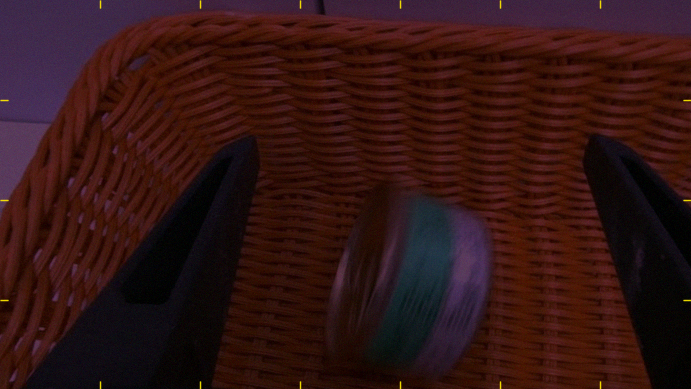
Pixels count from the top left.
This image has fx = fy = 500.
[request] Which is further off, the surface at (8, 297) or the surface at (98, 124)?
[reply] The surface at (98, 124) is the more distant one.
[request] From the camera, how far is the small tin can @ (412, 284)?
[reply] That's 6.9 inches.
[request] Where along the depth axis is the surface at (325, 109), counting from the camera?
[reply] Maybe 8.7 inches.
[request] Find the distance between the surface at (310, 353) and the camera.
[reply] Maybe 8.4 inches.
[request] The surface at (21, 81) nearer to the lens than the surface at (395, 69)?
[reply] No
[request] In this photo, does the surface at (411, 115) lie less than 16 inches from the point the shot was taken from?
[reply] Yes
